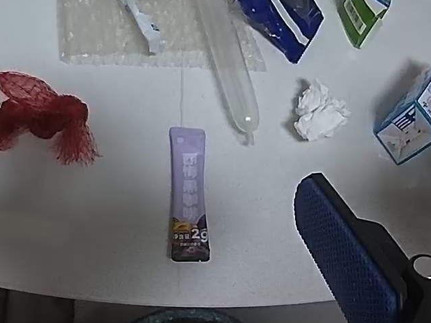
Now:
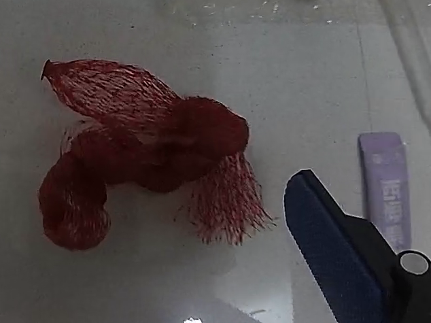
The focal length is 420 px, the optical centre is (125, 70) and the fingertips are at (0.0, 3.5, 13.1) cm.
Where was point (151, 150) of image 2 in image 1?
[39, 113]
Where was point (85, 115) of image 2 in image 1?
[11, 98]
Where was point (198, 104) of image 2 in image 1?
[65, 97]
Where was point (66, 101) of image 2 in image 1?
[2, 90]
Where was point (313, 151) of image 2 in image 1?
[136, 131]
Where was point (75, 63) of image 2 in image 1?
[8, 73]
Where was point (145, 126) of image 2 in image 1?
[37, 103]
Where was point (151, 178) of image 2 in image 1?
[39, 130]
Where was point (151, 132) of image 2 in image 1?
[41, 108]
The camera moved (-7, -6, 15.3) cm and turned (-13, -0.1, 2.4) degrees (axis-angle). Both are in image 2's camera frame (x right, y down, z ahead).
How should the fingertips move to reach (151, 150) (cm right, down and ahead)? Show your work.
In image 1: (39, 113)
Lens distortion: small
With the camera's turn undone = (39, 113) rotated by (13, 0.1, -2.4) degrees = (39, 21)
Shift in y = 21 - 150 = -129 px
Pixels from centre = 21 - 70 = -49 px
Depth = (focal length · move down - pixels from centre · move ahead) / shift = (420 · (-6) - (-49) · 15.3) / (-129) = (-2520 - (-749.7)) / (-129) = -1770.3 / (-129) = 13.7 cm
Right of the camera = (x - centre x) · depth / focal length = (151 - 125) · 13.7 / 420 = 0.8 cm
Down from the camera = (y - centre y) · depth / focal length = (150 - 70) · 13.7 / 420 = 2.6 cm
From the fingertips = (right, down, depth) - fingertips = (0.8, 2.6, 13.7) - (0.0, 3.5, 13.1) = (0.8, -0.9, 0.6) cm
If I closed now, would that point be between the fingertips? maybe
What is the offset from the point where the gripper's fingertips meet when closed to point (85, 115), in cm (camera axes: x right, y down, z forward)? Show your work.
In image 1: (11, 98)
Lens distortion: small
With the camera's turn undone = (11, 98) rotated by (13, 0.1, -2.4) degrees = (10, 7)
Shift in y = 7 - 115 = -108 px
Pixels from centre = 7 - 70 = -63 px
Depth = (focal length · move down - pixels from centre · move ahead) / shift = (420 · (-6) - (-63) · 15.3) / (-108) = (-2520 - (-963.9)) / (-108) = -1556.1 / (-108) = 14.4 cm
Right of the camera = (x - centre x) · depth / focal length = (85 - 125) · 14.4 / 420 = -1.4 cm
Down from the camera = (y - centre y) · depth / focal length = (115 - 70) · 14.4 / 420 = 1.5 cm
From the fingertips = (right, down, depth) - fingertips = (-1.4, 1.5, 14.4) - (0.0, 3.5, 13.1) = (-1.4, -2.0, 1.3) cm
If I closed now, would that point be between the fingertips? no
